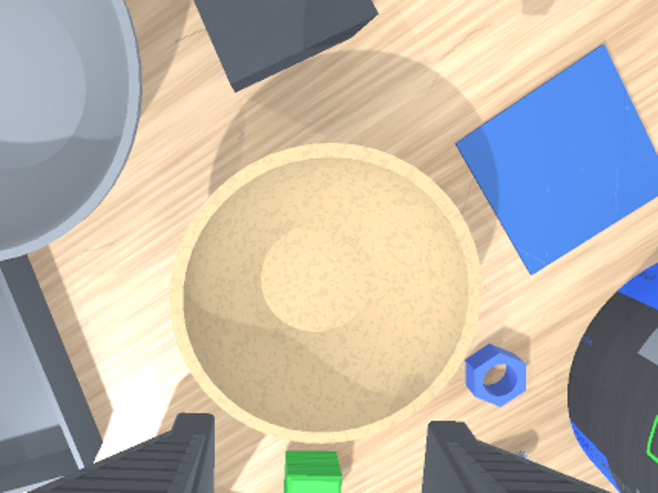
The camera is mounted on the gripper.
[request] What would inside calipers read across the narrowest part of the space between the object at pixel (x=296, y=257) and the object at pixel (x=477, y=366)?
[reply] about 2.6 cm
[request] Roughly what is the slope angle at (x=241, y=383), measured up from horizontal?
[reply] about 58 degrees
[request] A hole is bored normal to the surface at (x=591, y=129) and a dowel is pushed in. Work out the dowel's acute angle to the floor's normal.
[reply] about 0 degrees
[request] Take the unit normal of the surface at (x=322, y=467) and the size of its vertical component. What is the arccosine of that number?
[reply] about 90 degrees
